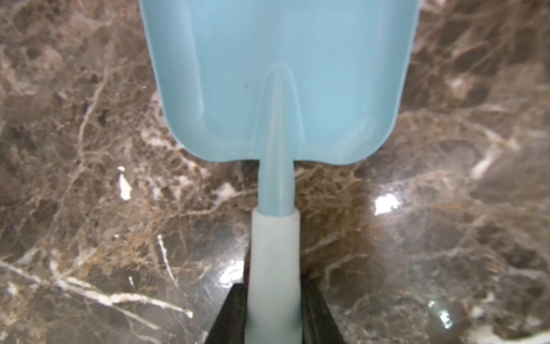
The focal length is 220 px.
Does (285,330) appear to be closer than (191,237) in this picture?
Yes

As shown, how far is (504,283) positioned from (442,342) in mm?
34

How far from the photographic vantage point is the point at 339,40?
7.2 centimetres

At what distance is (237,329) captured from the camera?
0.07 m

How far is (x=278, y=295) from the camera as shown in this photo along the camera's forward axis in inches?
2.99

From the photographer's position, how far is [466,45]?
0.07 meters

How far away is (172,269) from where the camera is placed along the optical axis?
10.7 centimetres

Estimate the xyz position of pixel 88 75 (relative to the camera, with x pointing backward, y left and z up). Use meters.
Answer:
(-0.088, 0.076, 0.037)

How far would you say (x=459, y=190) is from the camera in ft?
0.25

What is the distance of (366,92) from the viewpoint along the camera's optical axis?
0.242 ft

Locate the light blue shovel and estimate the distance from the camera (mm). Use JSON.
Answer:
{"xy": [280, 59], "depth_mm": 76}

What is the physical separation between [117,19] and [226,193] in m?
0.07

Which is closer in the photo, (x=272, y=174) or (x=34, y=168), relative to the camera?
(x=272, y=174)

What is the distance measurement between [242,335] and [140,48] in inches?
4.06

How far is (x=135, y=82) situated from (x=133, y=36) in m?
0.01

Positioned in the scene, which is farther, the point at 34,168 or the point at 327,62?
the point at 34,168

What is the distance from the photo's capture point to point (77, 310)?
0.13 m

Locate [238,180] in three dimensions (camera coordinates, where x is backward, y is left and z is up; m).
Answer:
(-0.089, 0.015, -0.003)
